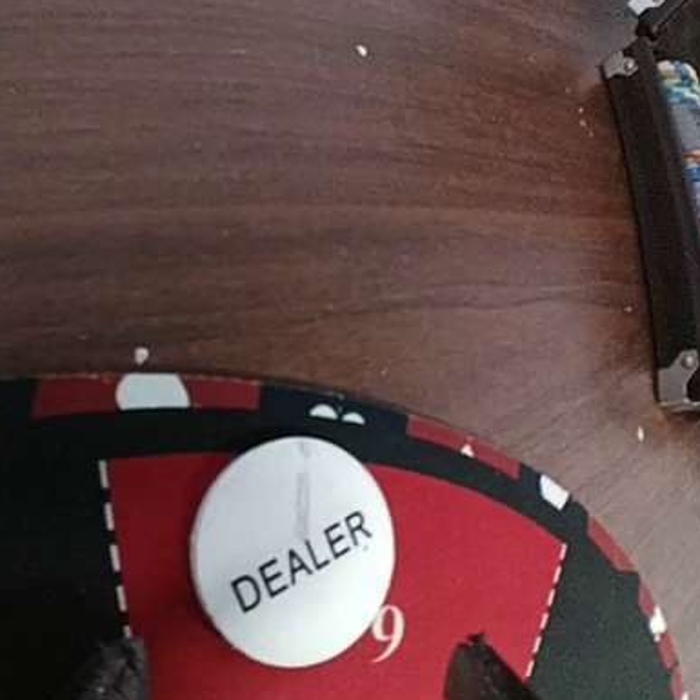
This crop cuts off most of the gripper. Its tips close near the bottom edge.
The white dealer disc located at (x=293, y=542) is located 3.0 cm from the end effector's fingertips.
